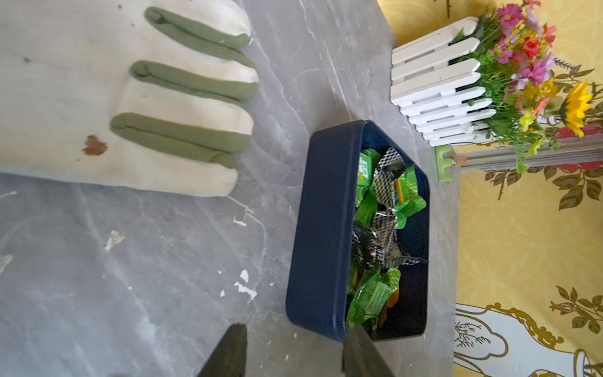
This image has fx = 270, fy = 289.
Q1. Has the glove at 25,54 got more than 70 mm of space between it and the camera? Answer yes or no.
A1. Yes

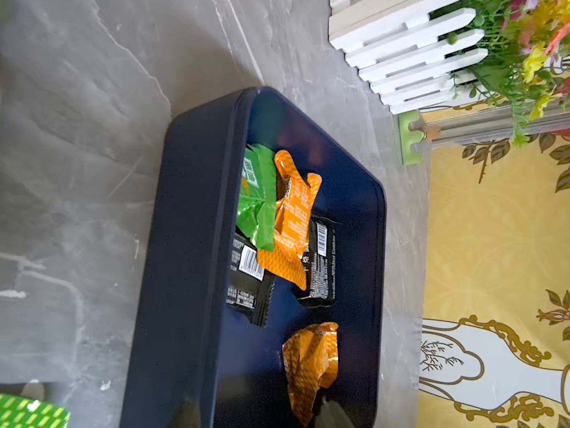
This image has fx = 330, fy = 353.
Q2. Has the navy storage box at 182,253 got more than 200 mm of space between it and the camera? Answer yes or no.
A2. No

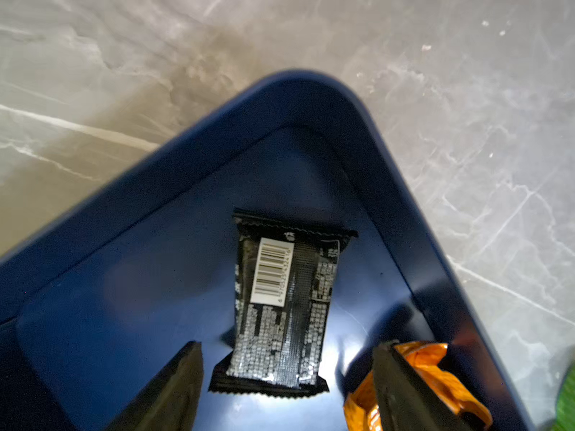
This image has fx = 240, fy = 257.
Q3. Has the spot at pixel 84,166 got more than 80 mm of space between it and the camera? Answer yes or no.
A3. Yes

